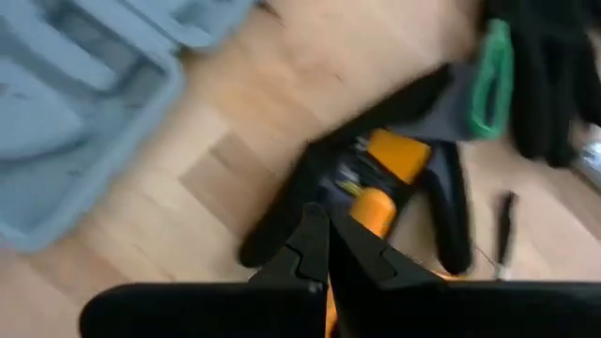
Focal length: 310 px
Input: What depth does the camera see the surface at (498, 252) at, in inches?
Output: 8.2 inches.
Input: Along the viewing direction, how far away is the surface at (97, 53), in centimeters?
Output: 16.1 centimeters.
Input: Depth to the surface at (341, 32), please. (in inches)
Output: 7.8 inches.
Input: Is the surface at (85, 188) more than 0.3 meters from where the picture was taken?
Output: Nope.
